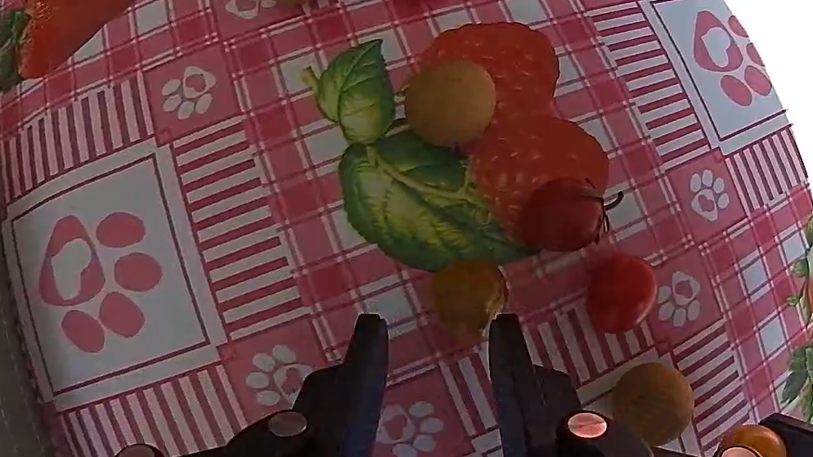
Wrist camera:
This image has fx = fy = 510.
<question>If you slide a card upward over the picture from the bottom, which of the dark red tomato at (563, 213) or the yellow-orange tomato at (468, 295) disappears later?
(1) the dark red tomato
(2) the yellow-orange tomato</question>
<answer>1</answer>
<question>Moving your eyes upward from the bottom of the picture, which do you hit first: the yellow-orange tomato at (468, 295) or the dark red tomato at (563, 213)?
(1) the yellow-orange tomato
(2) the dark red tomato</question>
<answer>1</answer>
